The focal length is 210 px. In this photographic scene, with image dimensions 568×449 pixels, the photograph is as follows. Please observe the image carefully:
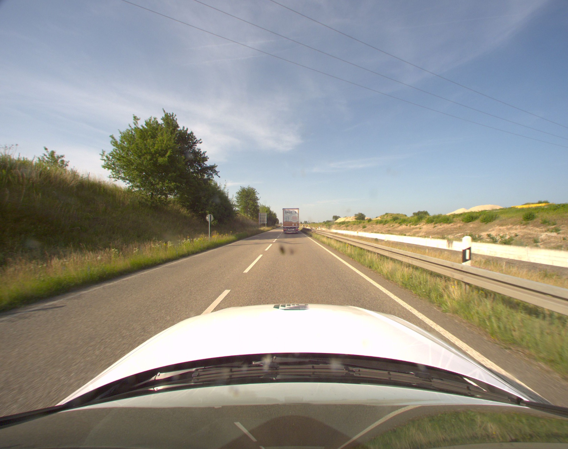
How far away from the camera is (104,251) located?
10138 mm

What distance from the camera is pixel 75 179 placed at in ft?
44.2

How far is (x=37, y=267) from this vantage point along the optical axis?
6189 mm

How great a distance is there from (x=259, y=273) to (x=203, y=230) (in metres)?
19.1

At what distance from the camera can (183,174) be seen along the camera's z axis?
19.9 metres

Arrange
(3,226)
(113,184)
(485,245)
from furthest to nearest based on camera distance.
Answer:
1. (485,245)
2. (113,184)
3. (3,226)

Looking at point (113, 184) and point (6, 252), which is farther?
point (113, 184)

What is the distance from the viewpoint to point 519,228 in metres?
41.7

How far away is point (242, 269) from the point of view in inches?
290

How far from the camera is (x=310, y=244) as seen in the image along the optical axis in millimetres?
15826

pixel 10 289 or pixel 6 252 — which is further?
pixel 6 252

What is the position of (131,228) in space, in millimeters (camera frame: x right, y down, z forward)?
(-9971, 339, 13533)

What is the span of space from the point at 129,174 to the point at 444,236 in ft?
208

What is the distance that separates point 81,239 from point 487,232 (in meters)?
64.9

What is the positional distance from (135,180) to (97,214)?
10022 mm

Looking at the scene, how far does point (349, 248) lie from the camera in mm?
10521

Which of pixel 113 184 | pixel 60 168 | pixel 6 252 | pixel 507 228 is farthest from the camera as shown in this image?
pixel 507 228

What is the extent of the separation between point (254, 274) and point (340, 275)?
258 centimetres

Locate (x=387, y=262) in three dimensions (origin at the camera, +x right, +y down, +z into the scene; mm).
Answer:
(2950, 1143, 6317)

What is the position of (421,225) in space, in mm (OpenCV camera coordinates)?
(45992, 863, 73311)

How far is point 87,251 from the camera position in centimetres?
951

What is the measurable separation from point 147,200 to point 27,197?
871cm

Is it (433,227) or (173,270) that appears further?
(433,227)
